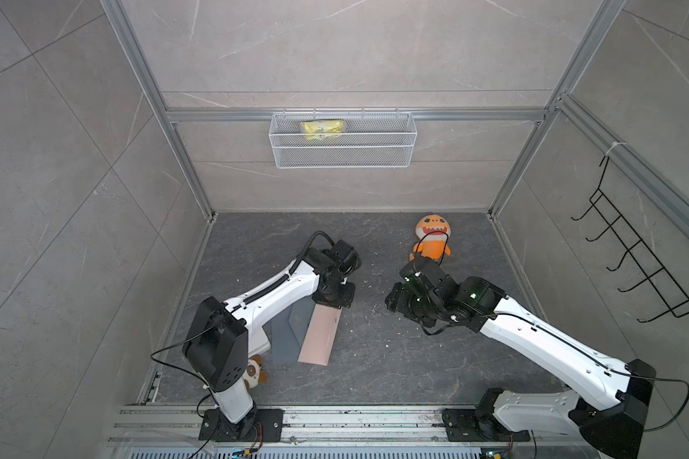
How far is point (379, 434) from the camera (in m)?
0.742
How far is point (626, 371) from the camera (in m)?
0.409
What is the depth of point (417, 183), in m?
1.162
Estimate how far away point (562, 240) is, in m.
0.924
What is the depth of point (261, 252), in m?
1.100
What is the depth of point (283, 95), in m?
0.904
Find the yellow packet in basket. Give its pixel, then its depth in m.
(324, 130), 0.853 m
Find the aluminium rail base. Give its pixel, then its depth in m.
(142, 437), 0.747 m
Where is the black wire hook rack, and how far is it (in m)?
(679, 305), 0.590 m
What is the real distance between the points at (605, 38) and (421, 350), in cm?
95.3
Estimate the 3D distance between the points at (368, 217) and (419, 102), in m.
0.465
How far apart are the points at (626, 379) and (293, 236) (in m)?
0.954
